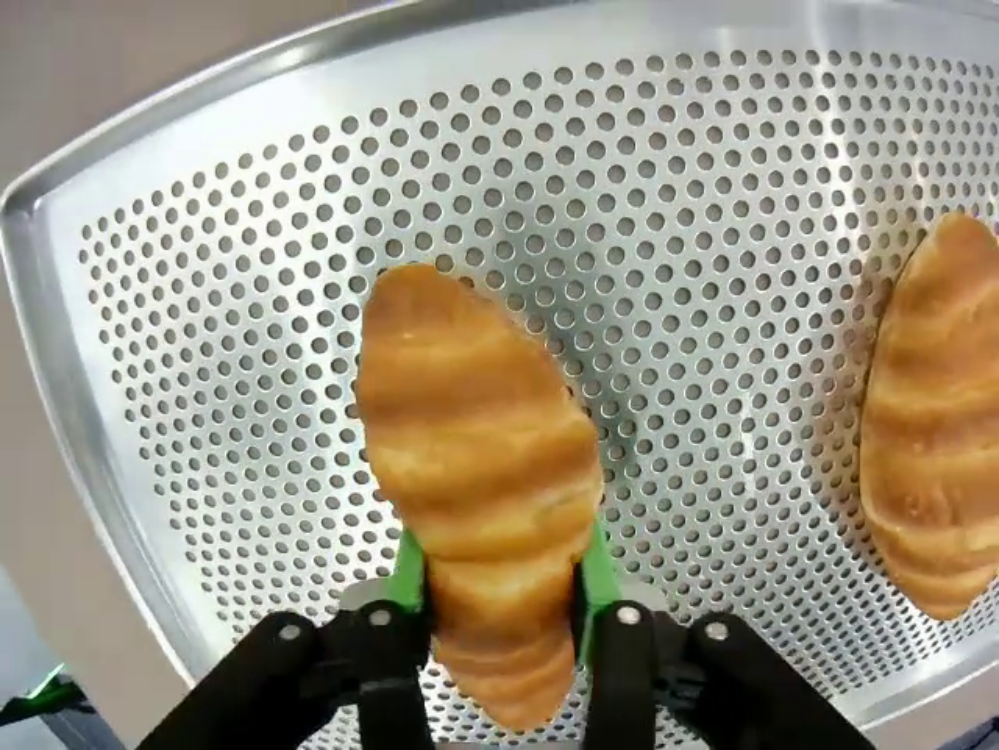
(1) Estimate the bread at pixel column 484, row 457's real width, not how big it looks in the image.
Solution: 0.045 metres.
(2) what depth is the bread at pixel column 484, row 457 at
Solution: 0.113 metres.
